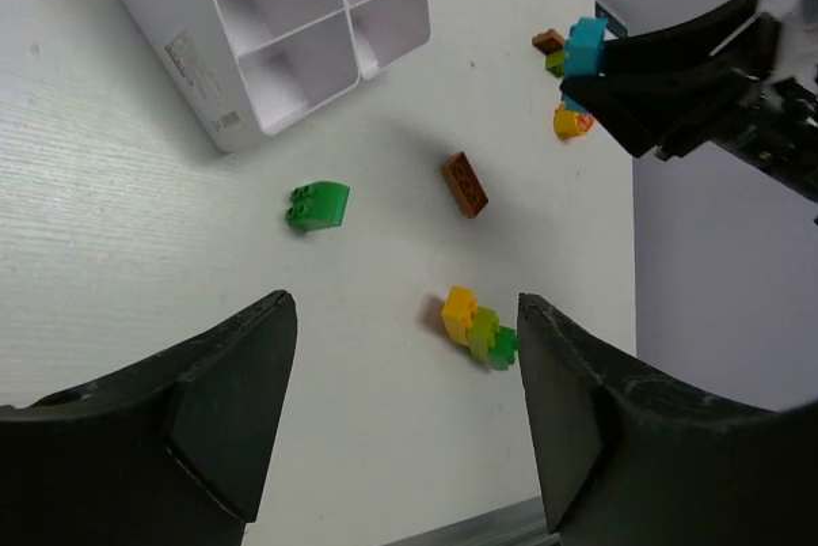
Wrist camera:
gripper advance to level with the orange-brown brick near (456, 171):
32.1 cm
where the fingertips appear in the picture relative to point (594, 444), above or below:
above
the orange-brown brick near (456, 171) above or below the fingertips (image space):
above
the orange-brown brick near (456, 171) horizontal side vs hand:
right
